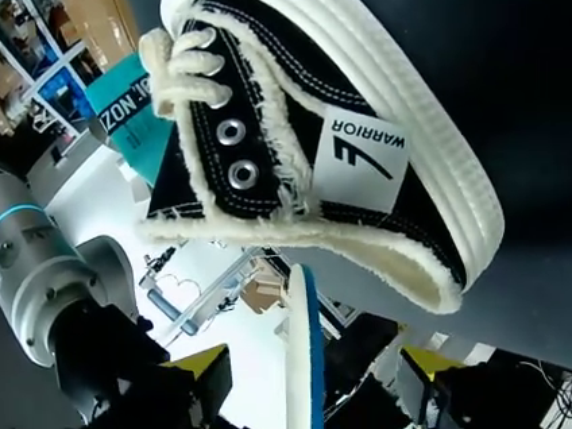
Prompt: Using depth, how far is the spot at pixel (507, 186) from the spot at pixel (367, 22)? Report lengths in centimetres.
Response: 9.6

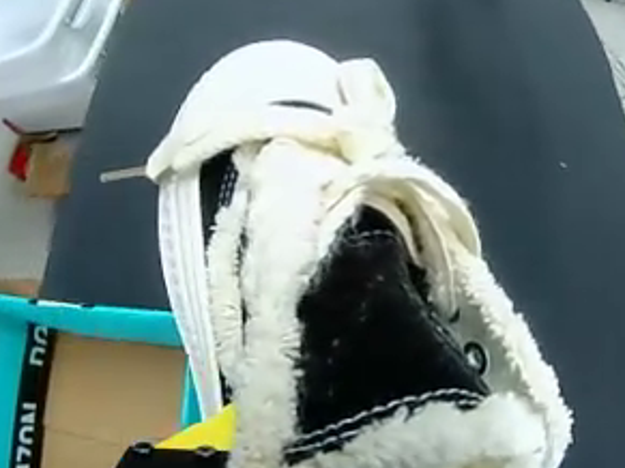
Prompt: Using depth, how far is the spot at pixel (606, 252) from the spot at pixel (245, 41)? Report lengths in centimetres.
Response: 48.9

